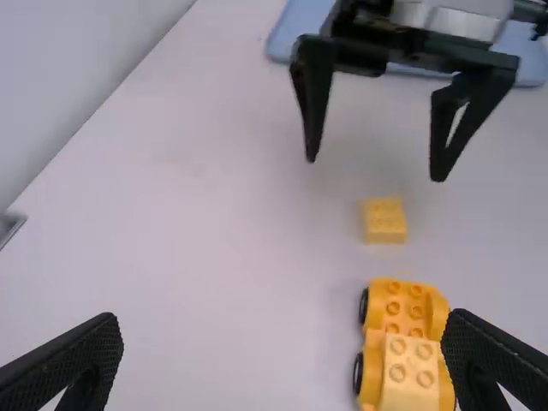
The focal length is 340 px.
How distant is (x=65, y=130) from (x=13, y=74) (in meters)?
0.08

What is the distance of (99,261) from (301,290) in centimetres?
18.6

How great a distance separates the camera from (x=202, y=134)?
0.40 metres

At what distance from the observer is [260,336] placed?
0.26 m

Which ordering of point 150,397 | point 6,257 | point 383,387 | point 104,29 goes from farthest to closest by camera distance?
point 104,29 > point 6,257 > point 150,397 > point 383,387

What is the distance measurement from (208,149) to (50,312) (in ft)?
0.71

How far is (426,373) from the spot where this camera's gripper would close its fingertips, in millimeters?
154

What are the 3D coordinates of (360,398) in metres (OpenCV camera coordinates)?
(0.051, 0.122, 0.213)

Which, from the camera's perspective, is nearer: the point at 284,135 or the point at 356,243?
the point at 356,243

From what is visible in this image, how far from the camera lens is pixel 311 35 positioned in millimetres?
198

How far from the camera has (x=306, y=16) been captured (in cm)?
55.0

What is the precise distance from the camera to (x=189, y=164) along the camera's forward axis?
1.217 ft

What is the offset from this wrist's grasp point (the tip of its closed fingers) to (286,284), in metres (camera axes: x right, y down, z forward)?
(0.004, 0.030, 0.188)

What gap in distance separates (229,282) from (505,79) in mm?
248

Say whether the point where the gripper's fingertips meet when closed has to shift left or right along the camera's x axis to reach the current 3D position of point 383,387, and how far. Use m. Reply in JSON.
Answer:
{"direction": "right", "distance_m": 0.062}

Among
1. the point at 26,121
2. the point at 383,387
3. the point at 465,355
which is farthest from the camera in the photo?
the point at 26,121

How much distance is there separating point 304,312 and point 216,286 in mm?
78

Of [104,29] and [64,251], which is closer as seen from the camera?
[64,251]

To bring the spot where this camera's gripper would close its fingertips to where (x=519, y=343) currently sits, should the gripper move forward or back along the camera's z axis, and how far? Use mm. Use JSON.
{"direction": "back", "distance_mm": 24}

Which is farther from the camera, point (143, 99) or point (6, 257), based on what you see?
point (143, 99)

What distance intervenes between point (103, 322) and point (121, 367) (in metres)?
0.20

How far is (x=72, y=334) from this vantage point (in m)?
0.08

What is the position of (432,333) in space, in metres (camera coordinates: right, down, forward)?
(0.105, 0.087, 0.230)

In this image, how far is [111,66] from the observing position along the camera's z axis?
468mm

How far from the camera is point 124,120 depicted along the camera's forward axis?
16.64 inches

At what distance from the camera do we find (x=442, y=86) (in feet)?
1.42

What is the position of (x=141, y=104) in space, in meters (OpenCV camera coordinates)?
(-0.185, -0.139, 0.441)
